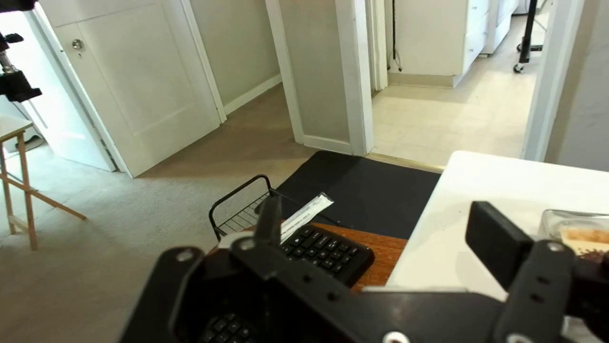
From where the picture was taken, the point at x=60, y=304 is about 62.6 in away.
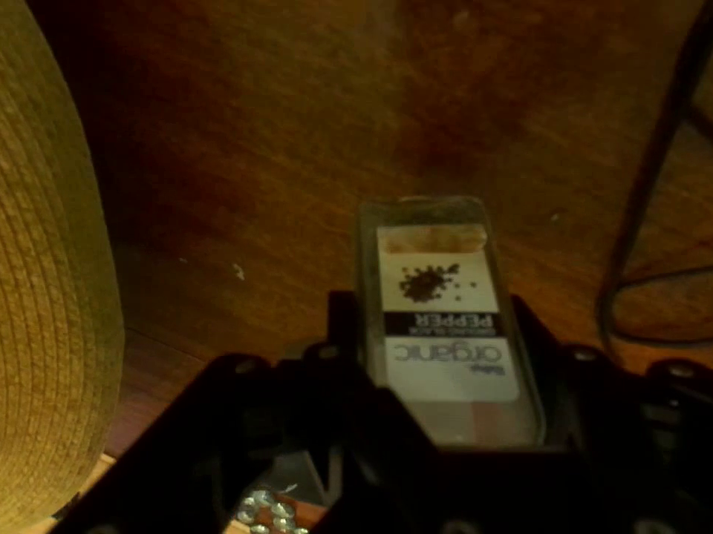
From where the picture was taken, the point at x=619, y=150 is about 7.8 in away.
